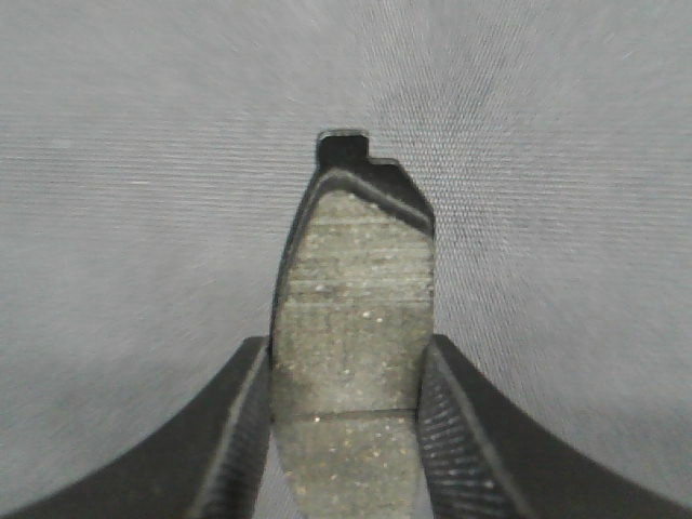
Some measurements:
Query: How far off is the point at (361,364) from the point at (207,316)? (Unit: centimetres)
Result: Around 11.6 cm.
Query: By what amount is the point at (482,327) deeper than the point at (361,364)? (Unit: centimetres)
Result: Around 8.1 cm.
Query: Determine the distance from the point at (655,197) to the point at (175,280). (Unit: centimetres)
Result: Around 18.4 cm.
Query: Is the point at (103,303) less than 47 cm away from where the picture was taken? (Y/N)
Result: Y.
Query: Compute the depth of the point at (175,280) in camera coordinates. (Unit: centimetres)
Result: Around 21.9 cm.
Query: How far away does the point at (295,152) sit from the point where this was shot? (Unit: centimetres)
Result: Around 21.3 cm.
